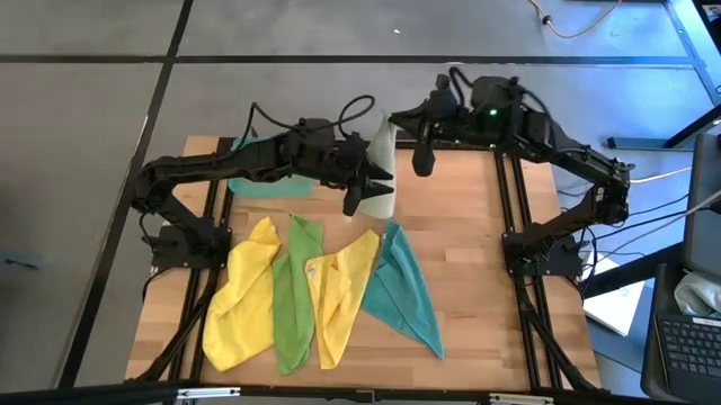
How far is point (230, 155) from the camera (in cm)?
65.9
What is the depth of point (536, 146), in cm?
57.0
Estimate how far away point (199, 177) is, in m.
0.656
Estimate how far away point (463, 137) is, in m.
0.610
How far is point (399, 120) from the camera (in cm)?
65.8
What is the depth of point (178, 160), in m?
0.649
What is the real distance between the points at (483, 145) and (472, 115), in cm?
5.5
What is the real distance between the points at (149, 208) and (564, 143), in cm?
75.5
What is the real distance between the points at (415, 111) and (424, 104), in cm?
2.3
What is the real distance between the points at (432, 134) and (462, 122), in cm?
5.5
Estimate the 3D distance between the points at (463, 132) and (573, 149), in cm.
18.5
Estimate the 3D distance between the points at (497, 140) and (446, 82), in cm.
14.1
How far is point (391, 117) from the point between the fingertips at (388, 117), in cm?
1.1
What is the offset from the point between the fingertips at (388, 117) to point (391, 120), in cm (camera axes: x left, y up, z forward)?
-0.6, -0.8, -0.7
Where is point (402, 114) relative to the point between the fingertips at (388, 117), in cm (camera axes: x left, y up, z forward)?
-2.6, 0.2, -1.7
